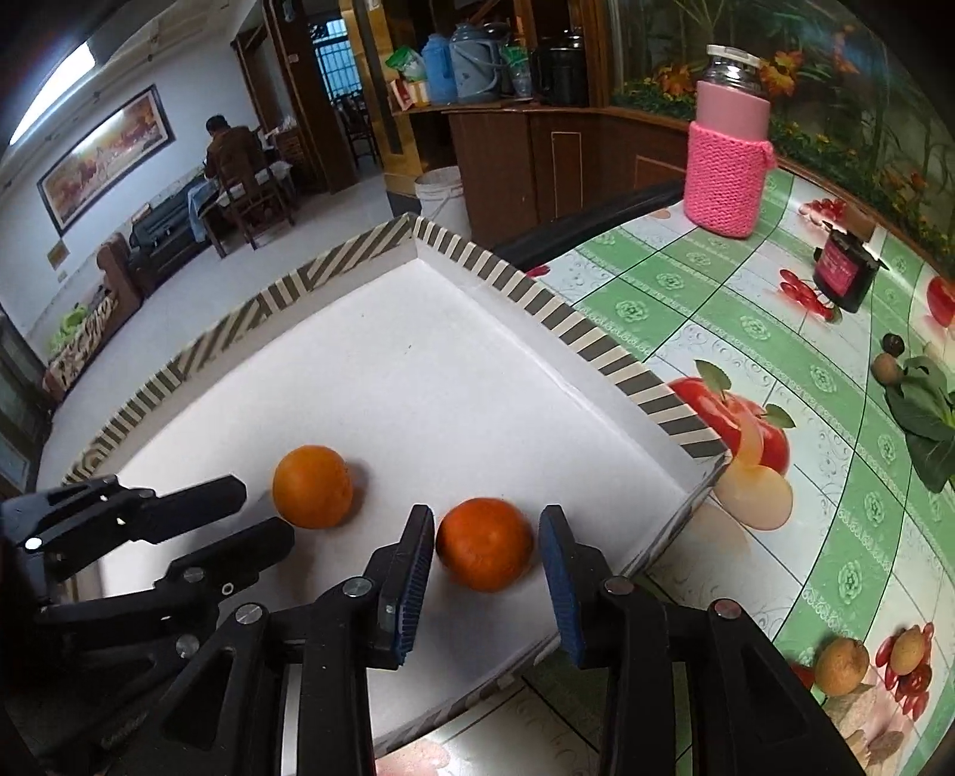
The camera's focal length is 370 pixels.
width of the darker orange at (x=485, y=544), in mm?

31 mm

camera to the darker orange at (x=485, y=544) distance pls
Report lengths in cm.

11.2 cm

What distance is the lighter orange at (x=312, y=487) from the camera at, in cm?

12.6 cm

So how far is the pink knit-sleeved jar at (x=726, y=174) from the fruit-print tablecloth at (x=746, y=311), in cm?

13.5 cm

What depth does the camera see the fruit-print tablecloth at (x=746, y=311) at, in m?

0.195 m

